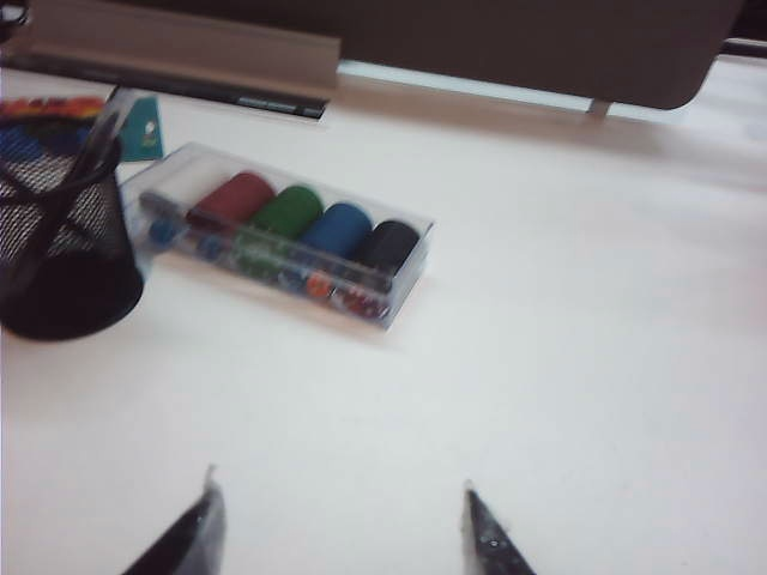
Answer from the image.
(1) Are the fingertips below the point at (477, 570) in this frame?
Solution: No
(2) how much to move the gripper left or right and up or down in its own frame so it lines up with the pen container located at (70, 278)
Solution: Left by 175 mm, then down by 75 mm
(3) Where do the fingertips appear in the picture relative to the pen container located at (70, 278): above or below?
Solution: Below
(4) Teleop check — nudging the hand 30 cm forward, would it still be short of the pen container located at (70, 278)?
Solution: No
